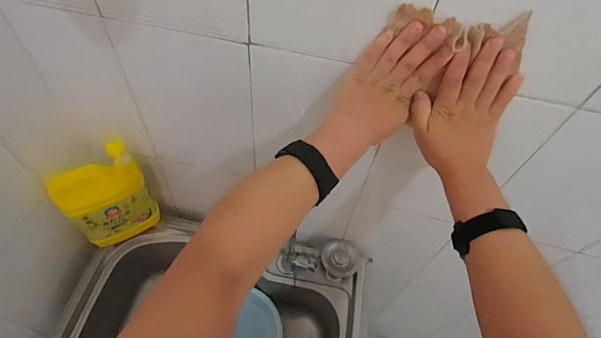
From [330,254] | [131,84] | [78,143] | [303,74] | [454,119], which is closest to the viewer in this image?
[454,119]

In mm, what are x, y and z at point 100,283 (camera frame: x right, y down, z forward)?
(-425, 244, 767)

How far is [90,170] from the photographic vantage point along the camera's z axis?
632mm

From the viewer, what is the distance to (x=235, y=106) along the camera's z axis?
0.599m

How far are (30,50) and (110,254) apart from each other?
0.439m

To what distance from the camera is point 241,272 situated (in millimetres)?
294

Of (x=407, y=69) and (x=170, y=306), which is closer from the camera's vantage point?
(x=170, y=306)

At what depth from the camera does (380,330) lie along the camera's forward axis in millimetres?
1414

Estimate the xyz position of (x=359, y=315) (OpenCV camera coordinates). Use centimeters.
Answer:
(12.2, 30.2, 74.5)

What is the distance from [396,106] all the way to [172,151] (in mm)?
441

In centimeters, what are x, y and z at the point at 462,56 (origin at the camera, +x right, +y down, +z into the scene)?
(17.9, -12.4, 39.8)

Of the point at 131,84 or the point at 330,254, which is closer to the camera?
the point at 131,84

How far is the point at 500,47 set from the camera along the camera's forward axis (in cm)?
38.0

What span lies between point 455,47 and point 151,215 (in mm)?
678

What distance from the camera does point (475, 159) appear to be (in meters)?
0.418

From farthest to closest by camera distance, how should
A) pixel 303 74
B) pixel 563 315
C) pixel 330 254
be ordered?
pixel 330 254 > pixel 303 74 > pixel 563 315

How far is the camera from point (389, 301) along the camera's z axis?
1.452m

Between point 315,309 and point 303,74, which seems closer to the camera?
point 303,74

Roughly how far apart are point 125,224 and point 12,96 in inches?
12.22

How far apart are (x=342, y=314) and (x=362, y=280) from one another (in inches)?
3.24

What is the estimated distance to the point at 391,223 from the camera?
4.905 ft

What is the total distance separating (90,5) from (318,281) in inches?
25.18

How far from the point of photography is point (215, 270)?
0.279 metres
